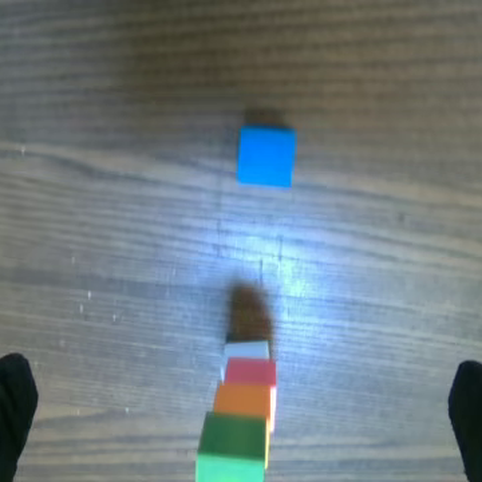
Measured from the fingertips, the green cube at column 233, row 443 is 0.084 m away.
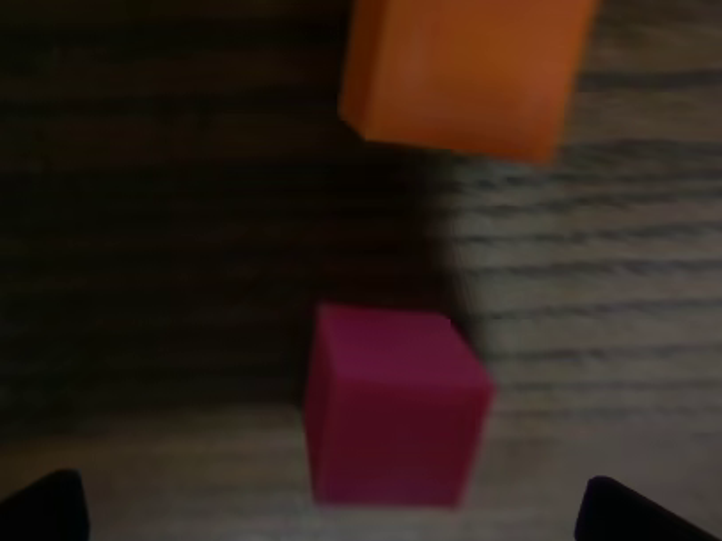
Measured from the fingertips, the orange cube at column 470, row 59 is 0.072 m away.
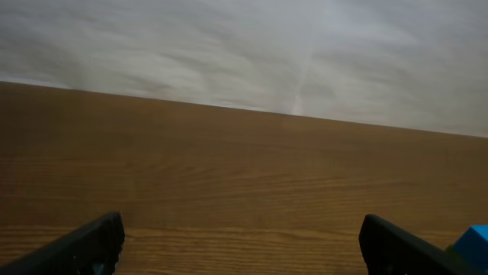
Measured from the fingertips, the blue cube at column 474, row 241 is 0.250 m away.
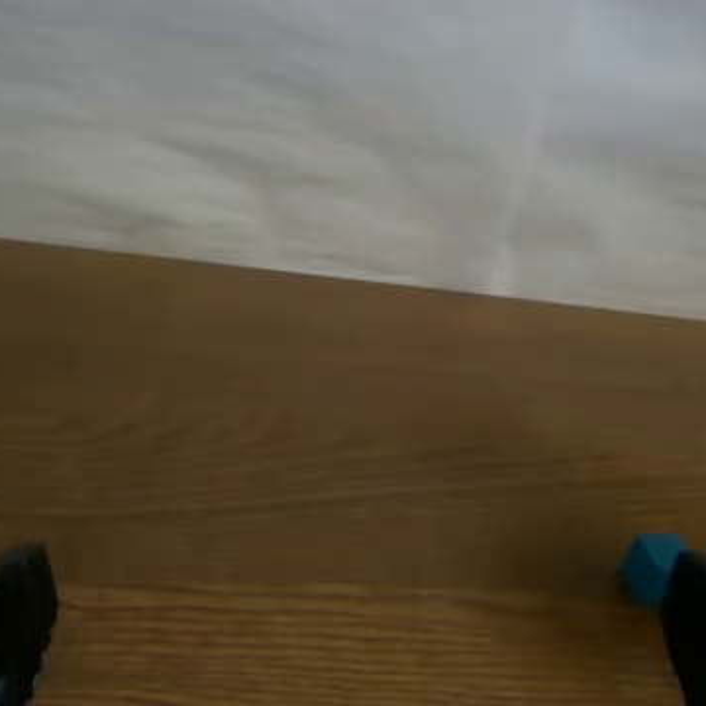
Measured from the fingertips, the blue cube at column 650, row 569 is 0.302 m away.
